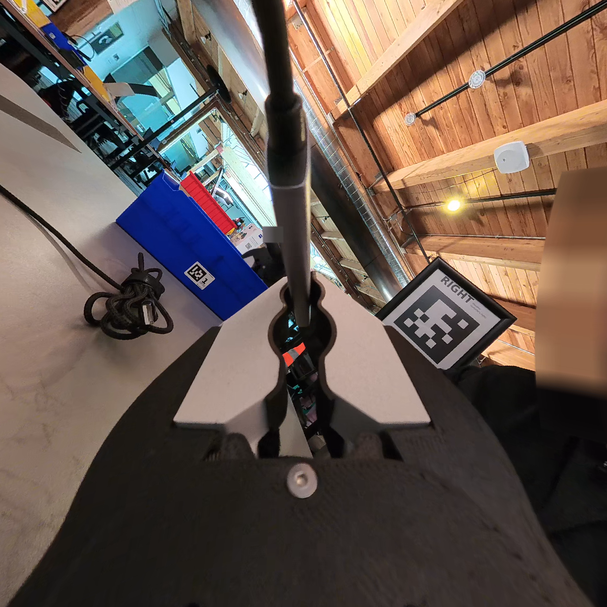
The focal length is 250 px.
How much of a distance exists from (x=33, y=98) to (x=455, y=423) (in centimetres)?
80.3

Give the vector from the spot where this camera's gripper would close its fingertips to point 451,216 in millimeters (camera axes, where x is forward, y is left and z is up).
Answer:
(3603, -2179, 1273)

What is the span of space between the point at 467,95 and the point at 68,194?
347.8 cm

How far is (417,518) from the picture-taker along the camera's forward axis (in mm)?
44

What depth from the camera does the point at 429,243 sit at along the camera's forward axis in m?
4.272

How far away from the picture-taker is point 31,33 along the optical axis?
67.36 inches

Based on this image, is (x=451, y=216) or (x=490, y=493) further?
(x=451, y=216)

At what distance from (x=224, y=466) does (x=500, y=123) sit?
3536 millimetres

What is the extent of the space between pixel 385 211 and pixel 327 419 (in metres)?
5.011

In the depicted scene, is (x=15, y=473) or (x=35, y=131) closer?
(x=15, y=473)

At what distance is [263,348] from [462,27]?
135.65 inches

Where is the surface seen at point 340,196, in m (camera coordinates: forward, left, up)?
(4.447, -0.643, 1.869)

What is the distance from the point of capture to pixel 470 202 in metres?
3.314

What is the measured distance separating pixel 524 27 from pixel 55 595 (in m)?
3.258

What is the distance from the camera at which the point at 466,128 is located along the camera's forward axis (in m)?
2.730

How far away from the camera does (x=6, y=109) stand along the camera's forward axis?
333 mm

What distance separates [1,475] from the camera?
0.295 feet

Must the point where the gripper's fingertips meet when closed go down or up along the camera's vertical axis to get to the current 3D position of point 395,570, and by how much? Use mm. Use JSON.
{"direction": "down", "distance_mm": 56}

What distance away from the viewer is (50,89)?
2.506 metres

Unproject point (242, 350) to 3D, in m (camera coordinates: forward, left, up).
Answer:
(0.084, 0.020, -0.016)

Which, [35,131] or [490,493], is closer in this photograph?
[490,493]

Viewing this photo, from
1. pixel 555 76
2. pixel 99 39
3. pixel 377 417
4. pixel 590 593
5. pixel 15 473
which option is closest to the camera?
pixel 377 417

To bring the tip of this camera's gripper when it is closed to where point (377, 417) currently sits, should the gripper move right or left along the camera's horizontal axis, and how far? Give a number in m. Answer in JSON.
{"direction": "right", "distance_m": 0.019}

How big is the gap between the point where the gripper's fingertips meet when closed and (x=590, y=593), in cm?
37.8

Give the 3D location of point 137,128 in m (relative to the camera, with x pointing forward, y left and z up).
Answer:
(4.863, 3.160, 3.347)

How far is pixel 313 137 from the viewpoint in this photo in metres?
4.023

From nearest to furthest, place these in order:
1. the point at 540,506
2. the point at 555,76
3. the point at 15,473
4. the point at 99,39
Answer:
the point at 15,473
the point at 540,506
the point at 555,76
the point at 99,39
